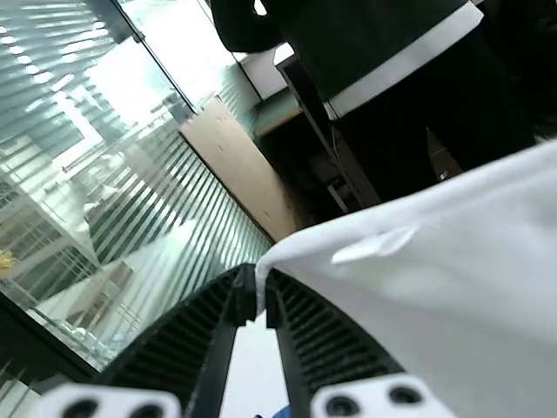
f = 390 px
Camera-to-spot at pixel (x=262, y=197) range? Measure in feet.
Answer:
6.3 ft
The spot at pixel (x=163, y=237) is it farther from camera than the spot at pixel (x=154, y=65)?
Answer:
no
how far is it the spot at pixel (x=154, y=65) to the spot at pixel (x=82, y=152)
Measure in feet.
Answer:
2.6 ft
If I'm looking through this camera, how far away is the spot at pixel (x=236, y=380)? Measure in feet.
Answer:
1.8 ft
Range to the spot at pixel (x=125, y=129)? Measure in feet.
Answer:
4.5 ft
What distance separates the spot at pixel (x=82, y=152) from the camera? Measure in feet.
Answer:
3.7 ft
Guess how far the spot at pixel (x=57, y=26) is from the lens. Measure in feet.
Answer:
4.3 ft
